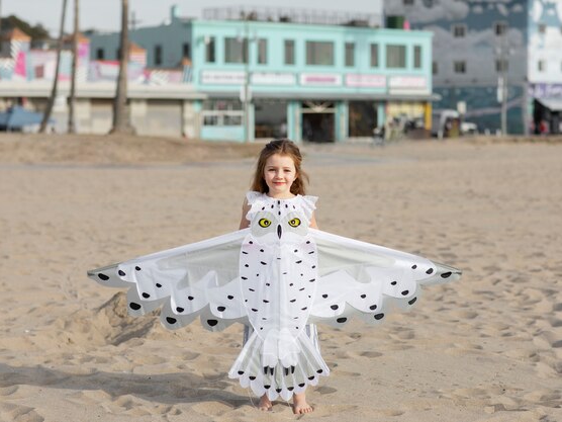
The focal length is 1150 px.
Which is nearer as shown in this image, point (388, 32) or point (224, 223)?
point (224, 223)

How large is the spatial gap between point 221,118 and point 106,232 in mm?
44391

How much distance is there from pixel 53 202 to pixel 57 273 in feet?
29.0

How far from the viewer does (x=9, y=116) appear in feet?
167

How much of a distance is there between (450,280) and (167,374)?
1.92 metres

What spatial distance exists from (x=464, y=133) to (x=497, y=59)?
6.67 m

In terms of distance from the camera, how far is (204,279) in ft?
19.9

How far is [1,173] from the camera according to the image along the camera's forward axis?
28.3m

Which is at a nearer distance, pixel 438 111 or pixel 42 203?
pixel 42 203

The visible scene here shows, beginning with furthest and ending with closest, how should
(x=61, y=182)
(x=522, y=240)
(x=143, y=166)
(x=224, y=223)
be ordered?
(x=143, y=166) → (x=61, y=182) → (x=224, y=223) → (x=522, y=240)

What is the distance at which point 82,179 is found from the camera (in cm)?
2672

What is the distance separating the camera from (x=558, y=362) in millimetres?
7288

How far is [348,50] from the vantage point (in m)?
65.6

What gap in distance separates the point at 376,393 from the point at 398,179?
21279mm

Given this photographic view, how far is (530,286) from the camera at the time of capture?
10490 millimetres

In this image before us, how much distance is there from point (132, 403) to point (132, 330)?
2.27 m

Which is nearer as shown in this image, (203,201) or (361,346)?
(361,346)

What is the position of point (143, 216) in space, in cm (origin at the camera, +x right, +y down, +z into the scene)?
(-217, 8, 1806)

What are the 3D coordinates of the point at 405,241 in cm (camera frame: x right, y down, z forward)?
(157, 38, 1445)

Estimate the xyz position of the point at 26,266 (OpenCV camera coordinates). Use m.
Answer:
(-2.66, 0.58, 12.01)

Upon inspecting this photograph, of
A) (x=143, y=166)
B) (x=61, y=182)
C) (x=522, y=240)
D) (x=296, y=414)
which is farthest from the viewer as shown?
(x=143, y=166)

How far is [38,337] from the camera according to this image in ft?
26.8

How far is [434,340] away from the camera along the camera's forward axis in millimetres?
8038
